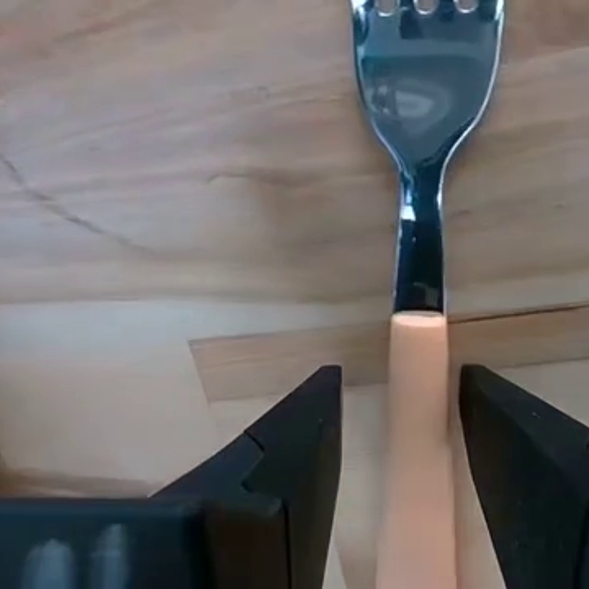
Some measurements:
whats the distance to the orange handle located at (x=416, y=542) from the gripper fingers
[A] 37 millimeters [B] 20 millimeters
A
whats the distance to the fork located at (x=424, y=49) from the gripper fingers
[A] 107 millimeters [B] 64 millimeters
B
